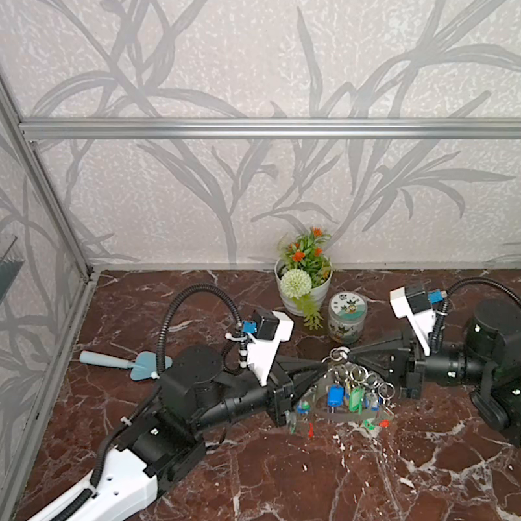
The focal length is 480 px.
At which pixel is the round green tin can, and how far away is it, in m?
(347, 309), 1.040 m
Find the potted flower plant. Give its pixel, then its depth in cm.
(303, 269), 102.6 cm
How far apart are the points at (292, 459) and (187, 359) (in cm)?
44.8
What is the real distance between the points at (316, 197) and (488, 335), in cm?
64.9
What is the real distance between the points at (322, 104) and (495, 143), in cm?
38.7
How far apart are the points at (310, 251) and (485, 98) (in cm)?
46.4
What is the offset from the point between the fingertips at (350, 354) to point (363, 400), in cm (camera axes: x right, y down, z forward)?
1.9, 6.8, 1.0
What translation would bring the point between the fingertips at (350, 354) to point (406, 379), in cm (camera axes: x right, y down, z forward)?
6.7, 2.8, -5.5
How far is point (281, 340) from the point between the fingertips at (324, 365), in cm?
10.3
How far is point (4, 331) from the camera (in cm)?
95.4
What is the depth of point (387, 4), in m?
0.823
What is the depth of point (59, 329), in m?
1.170
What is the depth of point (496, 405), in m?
0.591
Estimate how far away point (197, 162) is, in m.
1.055
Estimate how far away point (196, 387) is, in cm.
53.9
